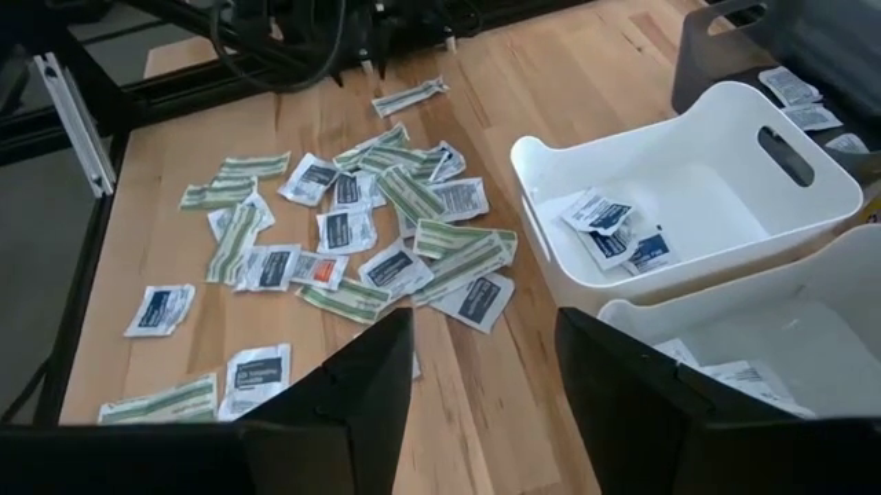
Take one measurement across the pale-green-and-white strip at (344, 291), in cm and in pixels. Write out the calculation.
Actual size ≈ 3.1 cm
Edges: (337, 313), (349, 279)
Size in the image = √((349 - 337)² + (313 - 279)²) = 36 px
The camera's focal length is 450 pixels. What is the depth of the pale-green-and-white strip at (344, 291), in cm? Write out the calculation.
Depth = focal length × actual size / size in the image = 450 × 3.1 / 36 = 38.8 cm
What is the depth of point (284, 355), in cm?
34.9
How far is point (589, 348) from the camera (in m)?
0.085
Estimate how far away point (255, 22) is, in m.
0.482
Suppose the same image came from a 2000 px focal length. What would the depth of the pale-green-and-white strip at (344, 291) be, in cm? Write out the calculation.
Depth = focal length × actual size / size in the image = 2000 × 3.1 / 36 = 172.2 cm
